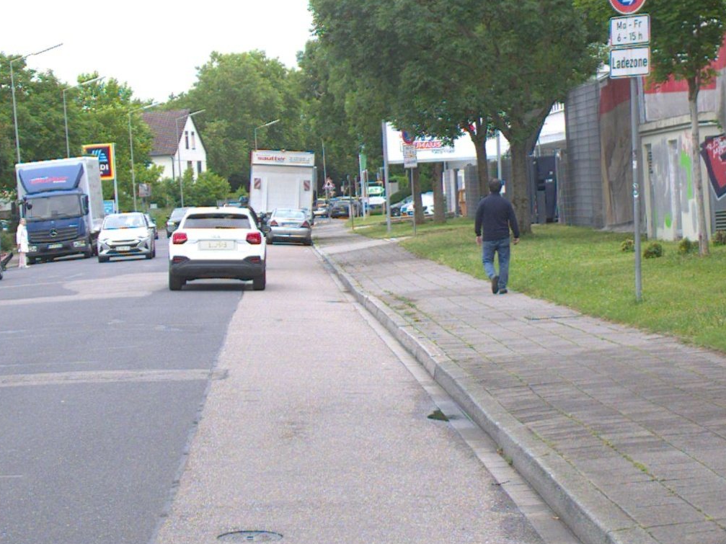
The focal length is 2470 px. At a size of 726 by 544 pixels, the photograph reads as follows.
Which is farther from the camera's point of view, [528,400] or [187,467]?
[528,400]

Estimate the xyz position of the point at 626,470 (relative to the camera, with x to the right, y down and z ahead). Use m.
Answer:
(1.34, 1.00, 12.61)

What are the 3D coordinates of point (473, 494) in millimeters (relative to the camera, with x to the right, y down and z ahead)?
(585, 1172, 13128)

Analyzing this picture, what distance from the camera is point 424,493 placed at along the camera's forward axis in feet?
43.2

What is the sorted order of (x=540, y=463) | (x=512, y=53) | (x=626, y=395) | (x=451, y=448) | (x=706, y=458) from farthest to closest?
(x=512, y=53) > (x=626, y=395) > (x=451, y=448) > (x=540, y=463) > (x=706, y=458)

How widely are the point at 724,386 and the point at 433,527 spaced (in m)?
5.68

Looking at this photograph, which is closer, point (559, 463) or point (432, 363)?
point (559, 463)

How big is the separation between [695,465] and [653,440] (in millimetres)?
1339

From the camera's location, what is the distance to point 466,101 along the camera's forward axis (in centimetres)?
5835

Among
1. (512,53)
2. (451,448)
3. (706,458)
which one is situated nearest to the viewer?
(706,458)

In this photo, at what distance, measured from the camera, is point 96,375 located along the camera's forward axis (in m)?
22.3

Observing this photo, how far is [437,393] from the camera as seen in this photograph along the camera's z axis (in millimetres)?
20117

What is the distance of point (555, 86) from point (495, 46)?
1300cm

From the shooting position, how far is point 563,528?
11669 mm

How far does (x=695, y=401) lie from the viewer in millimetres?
16091

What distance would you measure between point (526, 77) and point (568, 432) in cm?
4370

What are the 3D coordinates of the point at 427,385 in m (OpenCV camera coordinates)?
(0.54, 0.95, 20.85)

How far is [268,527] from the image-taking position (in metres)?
11.7

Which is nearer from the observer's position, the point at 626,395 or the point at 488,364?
the point at 626,395

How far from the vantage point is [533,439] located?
577 inches

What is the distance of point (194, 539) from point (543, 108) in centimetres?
5151

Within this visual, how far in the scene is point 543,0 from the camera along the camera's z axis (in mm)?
61135

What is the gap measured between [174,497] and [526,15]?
1796 inches
